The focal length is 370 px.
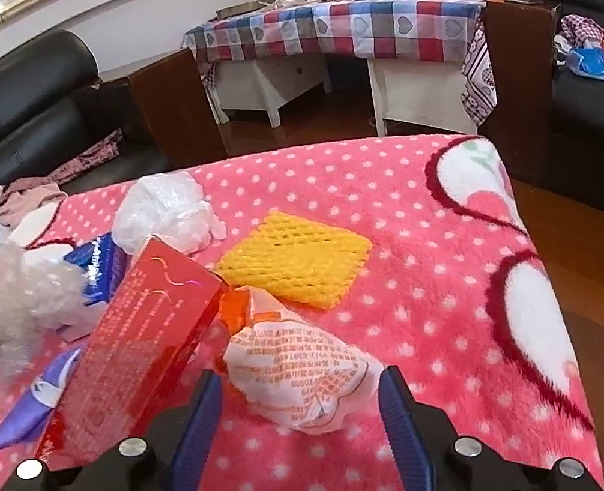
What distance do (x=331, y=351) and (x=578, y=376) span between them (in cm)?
11.4

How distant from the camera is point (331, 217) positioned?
0.242 metres

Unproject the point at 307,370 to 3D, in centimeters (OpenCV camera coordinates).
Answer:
(0.2, 4.2, 12.0)

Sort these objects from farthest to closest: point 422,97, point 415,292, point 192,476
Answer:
point 422,97 > point 415,292 > point 192,476

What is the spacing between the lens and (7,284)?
154 millimetres

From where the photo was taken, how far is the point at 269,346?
0.123 meters

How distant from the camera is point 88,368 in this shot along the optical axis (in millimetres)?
132

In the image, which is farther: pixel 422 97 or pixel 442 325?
pixel 422 97

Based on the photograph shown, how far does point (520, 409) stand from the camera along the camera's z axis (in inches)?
4.77

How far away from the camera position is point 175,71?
76.3cm

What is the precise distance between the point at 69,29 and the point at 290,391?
1595mm

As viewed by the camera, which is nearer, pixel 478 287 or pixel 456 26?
pixel 478 287

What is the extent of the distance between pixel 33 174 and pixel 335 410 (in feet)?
3.847

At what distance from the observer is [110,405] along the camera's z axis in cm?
12.6

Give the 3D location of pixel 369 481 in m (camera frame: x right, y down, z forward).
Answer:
(0.027, 0.092, 0.123)

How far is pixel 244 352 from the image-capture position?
121 millimetres

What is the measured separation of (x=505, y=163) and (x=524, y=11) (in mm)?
469

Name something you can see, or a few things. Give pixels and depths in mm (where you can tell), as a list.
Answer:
- red box (142,347): 134 mm
- white plastic ball (166,215): 217 mm
- yellow foam net (298,263)
